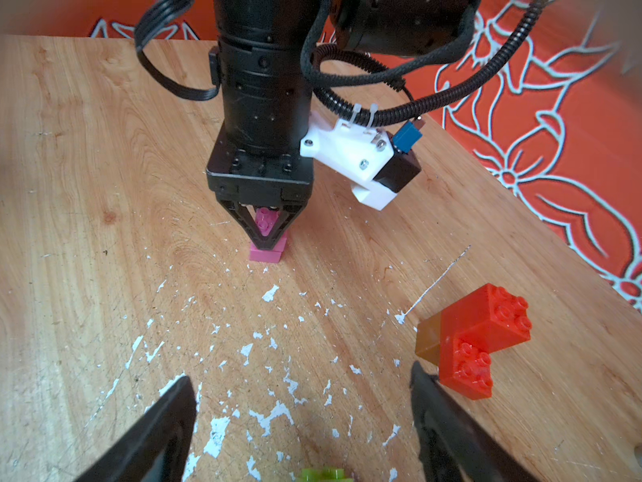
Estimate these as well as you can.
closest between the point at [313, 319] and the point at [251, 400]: The point at [251, 400].
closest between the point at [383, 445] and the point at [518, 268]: The point at [383, 445].
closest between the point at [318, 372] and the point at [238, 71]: The point at [238, 71].
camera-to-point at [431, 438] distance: 87 mm.
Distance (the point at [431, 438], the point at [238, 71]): 171 mm.
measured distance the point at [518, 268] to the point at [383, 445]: 308 mm.
